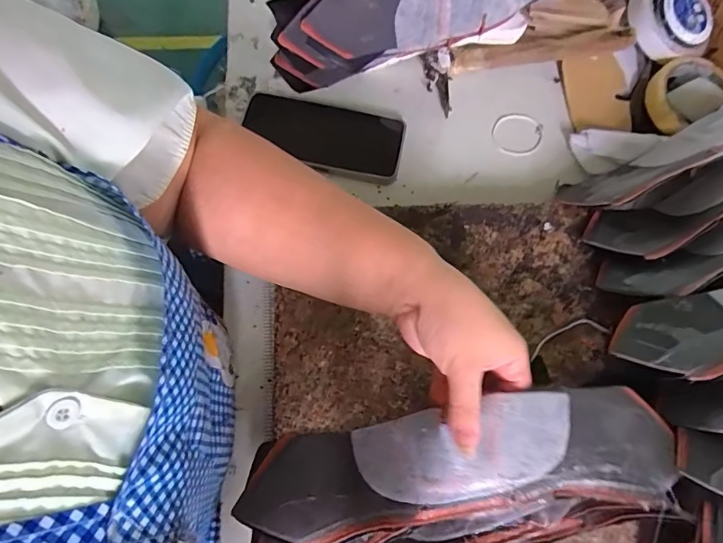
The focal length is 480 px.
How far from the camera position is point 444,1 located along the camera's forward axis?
43.1 centimetres

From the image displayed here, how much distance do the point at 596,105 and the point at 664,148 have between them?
110 millimetres

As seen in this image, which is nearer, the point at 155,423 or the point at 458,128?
the point at 155,423

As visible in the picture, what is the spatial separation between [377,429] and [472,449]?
0.08 m

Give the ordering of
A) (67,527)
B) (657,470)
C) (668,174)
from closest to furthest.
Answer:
(67,527)
(657,470)
(668,174)

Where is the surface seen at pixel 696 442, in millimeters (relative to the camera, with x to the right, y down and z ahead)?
(226, 115, 322)

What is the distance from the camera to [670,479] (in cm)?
29.8

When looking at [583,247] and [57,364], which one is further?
[583,247]

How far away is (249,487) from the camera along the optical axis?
1.129 feet

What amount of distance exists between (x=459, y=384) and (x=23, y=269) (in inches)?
9.40

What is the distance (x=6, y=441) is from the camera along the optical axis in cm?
18.4

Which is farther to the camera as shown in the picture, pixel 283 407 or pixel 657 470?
pixel 283 407

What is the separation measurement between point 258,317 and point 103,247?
205 millimetres

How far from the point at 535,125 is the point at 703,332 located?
273mm

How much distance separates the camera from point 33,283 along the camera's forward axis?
204mm

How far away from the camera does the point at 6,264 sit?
0.645ft

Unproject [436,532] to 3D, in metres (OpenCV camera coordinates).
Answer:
(0.051, 0.176, 0.322)

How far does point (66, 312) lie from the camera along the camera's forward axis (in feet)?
0.69

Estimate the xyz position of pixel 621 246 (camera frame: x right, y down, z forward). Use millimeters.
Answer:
(228, -22, 418)

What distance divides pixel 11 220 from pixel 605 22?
578mm

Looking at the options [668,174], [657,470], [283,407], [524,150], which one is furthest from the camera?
[524,150]

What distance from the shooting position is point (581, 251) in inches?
17.10

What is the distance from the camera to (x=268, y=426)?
0.40 metres
